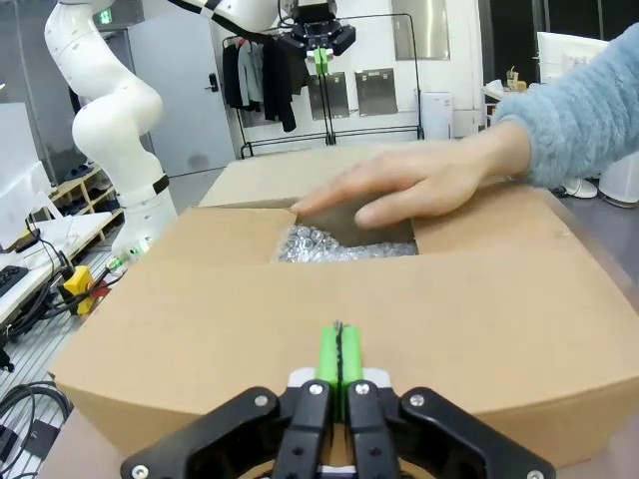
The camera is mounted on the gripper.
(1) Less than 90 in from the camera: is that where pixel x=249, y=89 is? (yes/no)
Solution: no
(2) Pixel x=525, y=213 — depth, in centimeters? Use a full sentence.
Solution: In camera coordinates, pixel x=525, y=213 has a depth of 26.1 cm.
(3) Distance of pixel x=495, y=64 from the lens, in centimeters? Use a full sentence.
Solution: Looking through the camera, pixel x=495, y=64 is about 330.5 cm away.
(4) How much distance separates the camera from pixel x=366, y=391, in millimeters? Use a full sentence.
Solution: The distance between the lens and pixel x=366, y=391 is 103 mm.
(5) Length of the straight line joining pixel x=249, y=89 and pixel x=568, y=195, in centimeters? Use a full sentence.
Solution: A straight line from pixel x=249, y=89 to pixel x=568, y=195 would be 325.0 cm long.
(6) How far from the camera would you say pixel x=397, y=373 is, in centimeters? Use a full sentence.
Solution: The distance from the camera to pixel x=397, y=373 is 14.1 cm.
